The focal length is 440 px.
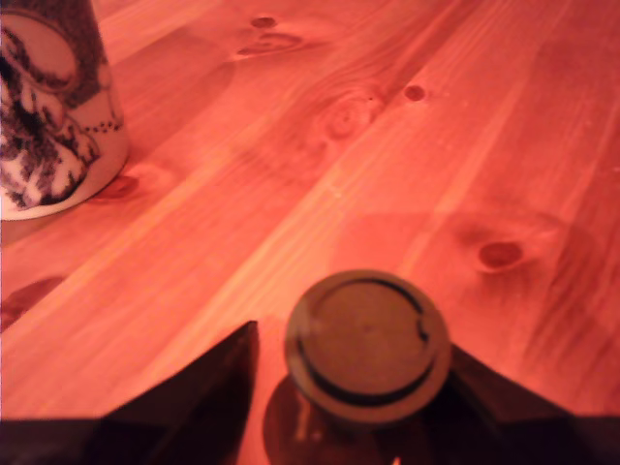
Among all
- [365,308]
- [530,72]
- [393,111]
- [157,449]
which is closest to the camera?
[157,449]

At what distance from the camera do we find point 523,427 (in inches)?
2.59

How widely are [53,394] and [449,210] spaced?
146 mm

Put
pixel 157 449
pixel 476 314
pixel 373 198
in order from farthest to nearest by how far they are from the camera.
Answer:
pixel 373 198
pixel 476 314
pixel 157 449

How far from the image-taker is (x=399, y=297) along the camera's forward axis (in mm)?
99

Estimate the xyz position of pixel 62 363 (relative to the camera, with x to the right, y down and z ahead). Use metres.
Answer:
(-0.075, 0.038, 0.131)

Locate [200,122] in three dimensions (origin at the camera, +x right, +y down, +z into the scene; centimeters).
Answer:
(-5.3, -5.3, 20.5)

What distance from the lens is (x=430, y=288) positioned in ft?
0.489

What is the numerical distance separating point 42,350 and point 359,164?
0.134 metres

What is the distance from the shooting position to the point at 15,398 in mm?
124

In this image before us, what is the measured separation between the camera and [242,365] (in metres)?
0.108

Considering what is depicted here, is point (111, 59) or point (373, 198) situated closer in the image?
point (373, 198)

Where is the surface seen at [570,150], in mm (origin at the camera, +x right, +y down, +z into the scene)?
(114, -38, 194)

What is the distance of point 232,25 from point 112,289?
0.187 metres

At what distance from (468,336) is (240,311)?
0.073 metres

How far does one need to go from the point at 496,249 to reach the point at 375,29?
168mm

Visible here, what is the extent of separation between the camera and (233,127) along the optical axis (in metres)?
0.204

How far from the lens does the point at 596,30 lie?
26.5 cm

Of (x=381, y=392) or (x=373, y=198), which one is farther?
(x=373, y=198)

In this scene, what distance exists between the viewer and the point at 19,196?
0.512ft

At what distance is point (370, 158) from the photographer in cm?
19.1

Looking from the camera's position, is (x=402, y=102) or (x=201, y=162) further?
(x=402, y=102)

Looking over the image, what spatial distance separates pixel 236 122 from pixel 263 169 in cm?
3.5
